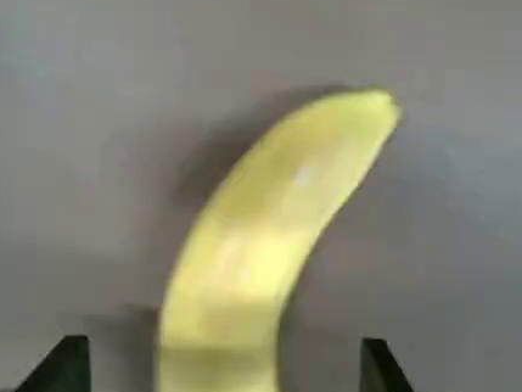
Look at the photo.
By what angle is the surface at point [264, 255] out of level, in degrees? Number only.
12
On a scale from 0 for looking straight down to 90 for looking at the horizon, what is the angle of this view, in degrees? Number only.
10
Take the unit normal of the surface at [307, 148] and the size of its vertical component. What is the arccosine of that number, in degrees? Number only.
19
